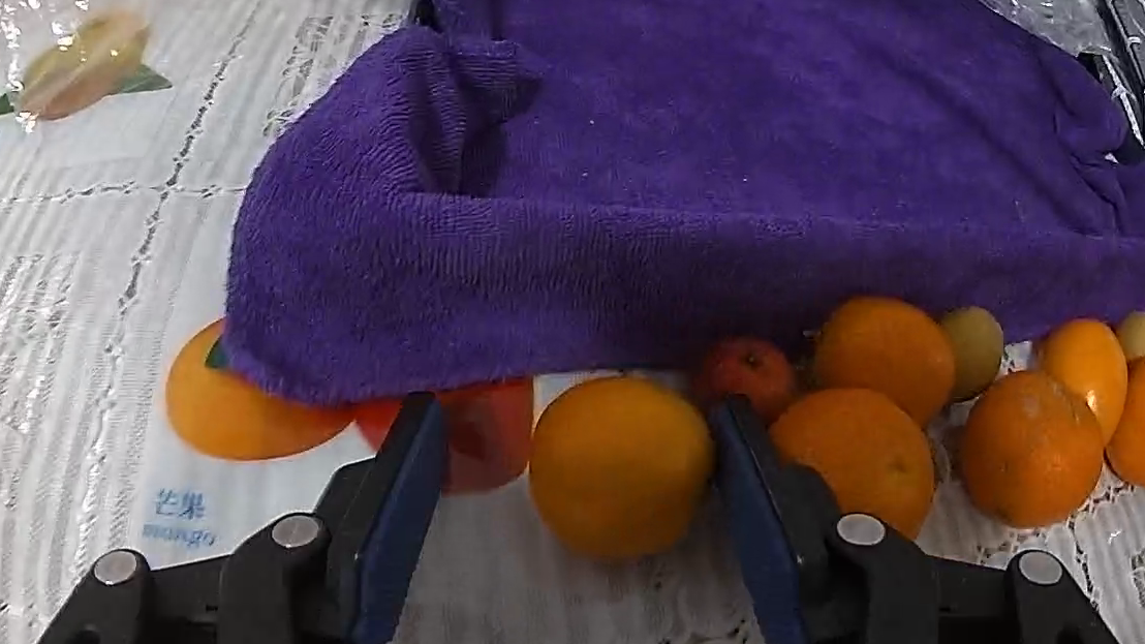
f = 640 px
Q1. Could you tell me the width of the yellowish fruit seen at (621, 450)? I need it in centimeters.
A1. Probably around 3.2 cm.

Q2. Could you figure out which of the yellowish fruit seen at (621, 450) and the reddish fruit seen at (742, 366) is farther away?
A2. The reddish fruit, it's more distant.

